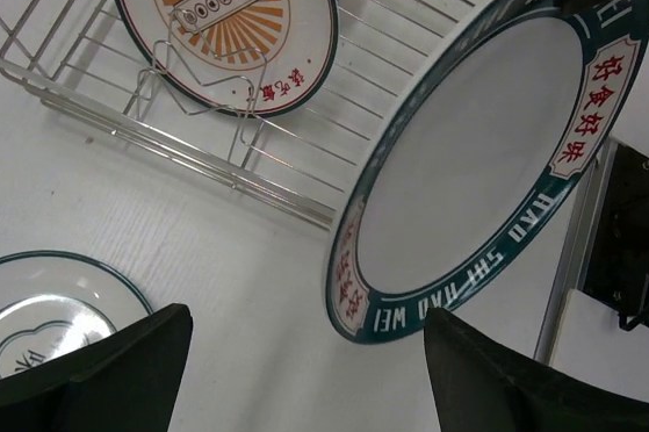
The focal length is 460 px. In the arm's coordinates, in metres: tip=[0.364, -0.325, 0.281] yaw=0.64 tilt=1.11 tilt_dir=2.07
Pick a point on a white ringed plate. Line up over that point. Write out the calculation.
White ringed plate: at (28, 331)
Where the gripper would land: (237, 345)
Offset right in the image ≈ -0.166 m
Offset up in the image ≈ 0.009 m
Image right, in the arm's axes = (cos(yaw), sin(yaw)) = (cos(0.64), sin(0.64)) = (0.802, 0.597)
Image up, in the arm's axes = (-sin(yaw), cos(yaw)) = (-0.597, 0.802)
Move = offset right * image right + offset up * image up = -0.166 * (0.802, 0.597) + 0.009 * (-0.597, 0.802) = (-0.139, -0.092) m
Target = tip + move = (0.364, -0.325) + (-0.139, -0.092) = (0.225, -0.417) m
Distance to move = sqrt((-0.139)^2 + (-0.092)^2) = 0.167 m
Already lined up (within 0.02 m)? 0.167 >= 0.02, so no
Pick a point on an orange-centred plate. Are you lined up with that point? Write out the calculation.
Orange-centred plate: at (225, 29)
Where the gripper would land: (237, 345)
Offset right in the image ≈ -0.026 m
Offset up in the image ≈ 0.246 m
Image right, in the arm's axes = (cos(yaw), sin(yaw)) = (cos(0.64), sin(0.64)) = (0.802, 0.597)
Image up, in the arm's axes = (-sin(yaw), cos(yaw)) = (-0.597, 0.802)
Move = offset right * image right + offset up * image up = -0.026 * (0.802, 0.597) + 0.246 * (-0.597, 0.802) = (-0.168, 0.182) m
Target = tip + move = (0.364, -0.325) + (-0.168, 0.182) = (0.196, -0.143) m
Distance to move = sqrt((-0.168)^2 + 0.182^2) = 0.248 m
Lined up (within 0.02 m)? 0.248 >= 0.02, so no
